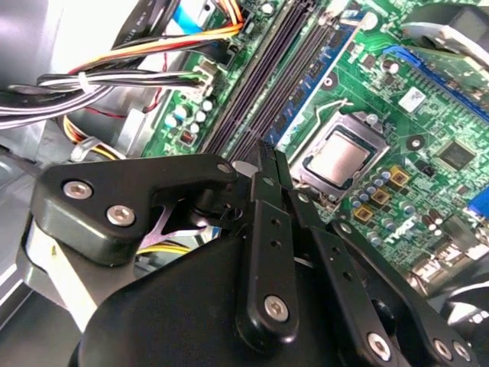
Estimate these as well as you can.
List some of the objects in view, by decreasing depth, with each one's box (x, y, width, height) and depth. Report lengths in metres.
- green computer motherboard: [144, 0, 345, 295]; 0.203 m
- multicolored wire bundle: [61, 115, 64, 45]; 0.193 m
- blue RAM module: [264, 11, 101, 135]; 0.163 m
- multicolored wire bundle: [0, 0, 243, 129]; 0.148 m

